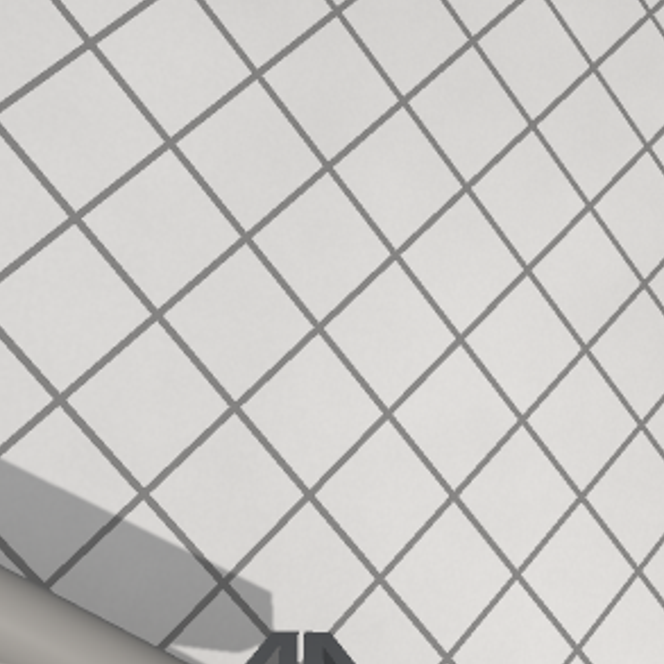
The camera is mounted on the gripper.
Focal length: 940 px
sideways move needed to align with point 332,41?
0.5cm to the right
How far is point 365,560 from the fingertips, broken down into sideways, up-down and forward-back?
1.0cm to the right, 1.0cm up and 1.2cm forward
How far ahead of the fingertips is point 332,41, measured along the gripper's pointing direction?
1.6cm
